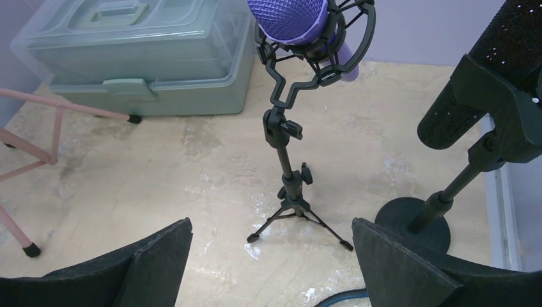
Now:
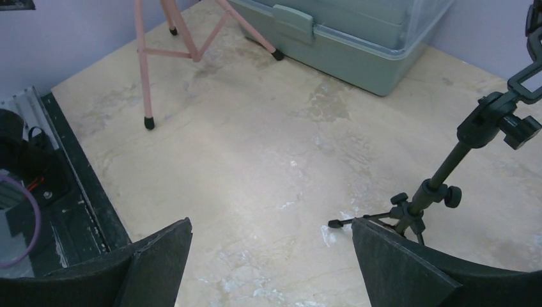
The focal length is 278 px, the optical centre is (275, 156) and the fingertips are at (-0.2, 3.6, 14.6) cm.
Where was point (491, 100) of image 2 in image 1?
[266, 117]
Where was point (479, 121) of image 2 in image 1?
[270, 132]
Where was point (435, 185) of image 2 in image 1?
[288, 175]
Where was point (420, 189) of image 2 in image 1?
[283, 183]
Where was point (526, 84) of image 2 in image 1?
[281, 99]
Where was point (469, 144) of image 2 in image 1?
[278, 146]
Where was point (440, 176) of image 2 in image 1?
[286, 169]
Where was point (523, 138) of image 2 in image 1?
[296, 134]
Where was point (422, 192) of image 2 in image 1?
[285, 185]
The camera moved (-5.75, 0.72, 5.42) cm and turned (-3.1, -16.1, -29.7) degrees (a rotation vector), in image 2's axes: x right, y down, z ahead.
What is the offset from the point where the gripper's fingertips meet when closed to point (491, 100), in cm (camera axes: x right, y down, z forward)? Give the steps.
In image 1: (266, 117)
Lens distortion: small
Without the rotation = (266, 117) rotated by (3.1, 16.1, 29.7) degrees = (368, 121)
Shift in x = 368 − 491 = -123 px
Pixels from centre = 368 − 275 = 93 px
Depth = (focal length × move right − pixels from centre × move ahead) / shift = (278 × (-5.75) − 93 × 5.42) / (-123) = (-1598.5 − 504.06) / (-123) = -2102.56 / (-123) = 17.1 cm
Right of the camera = (x − centre x) × depth / focal length = (491 − 275) × 17.1 / 278 = 13.3 cm
Down from the camera = (y − centre y) × depth / focal length = (100 − 156) × 17.1 / 278 = -3.4 cm
From the fingertips = (right, down, depth) − fingertips = (13.3, -3.4, 17.1) − (-0.2, 3.6, 14.6) = (13.5, -7.0, 2.5) cm
Would the fingertips close on that exact spot? no
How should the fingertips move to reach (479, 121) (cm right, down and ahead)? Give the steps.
In image 1: (270, 132)
Lens distortion: small
Without the rotation = (270, 132) rotated by (3.1, 16.1, 29.7) degrees = (364, 137)
Shift in x = 364 − 479 = -115 px
Pixels from centre = 364 − 275 = 89 px
Depth = (focal length × move right − pixels from centre × move ahead) / shift = (278 × (-5.75) − 89 × 5.42) / (-115) = (-1598.5 − 482.38) / (-115) = -2080.88 / (-115) = 18.1 cm
Right of the camera = (x − centre x) × depth / focal length = (479 − 275) × 18.1 / 278 = 13.3 cm
Down from the camera = (y − centre y) × depth / focal length = (121 − 156) × 18.1 / 278 = -2.3 cm
From the fingertips = (right, down, depth) − fingertips = (13.3, -2.3, 18.1) − (-0.2, 3.6, 14.6) = (13.5, -5.9, 3.5) cm
Would the fingertips close on that exact spot? no
